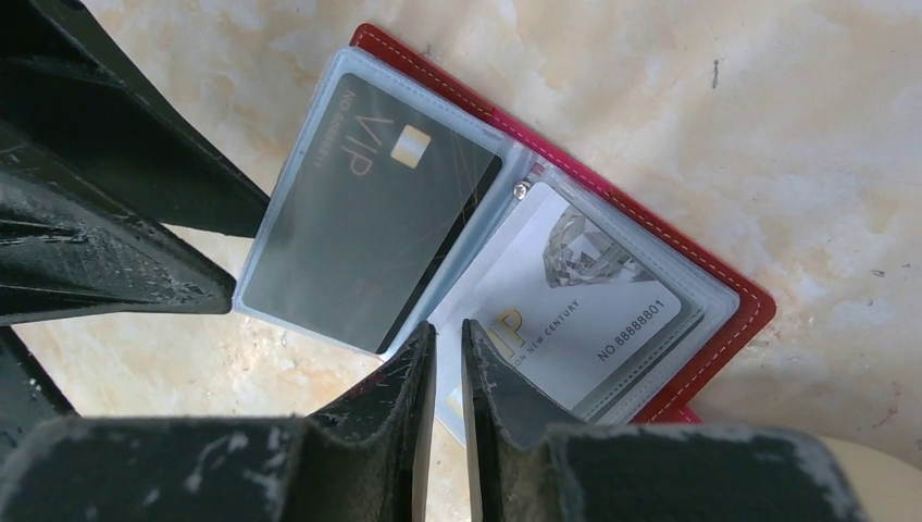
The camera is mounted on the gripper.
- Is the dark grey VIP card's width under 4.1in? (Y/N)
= Y
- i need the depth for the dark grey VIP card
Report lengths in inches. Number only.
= 5.7
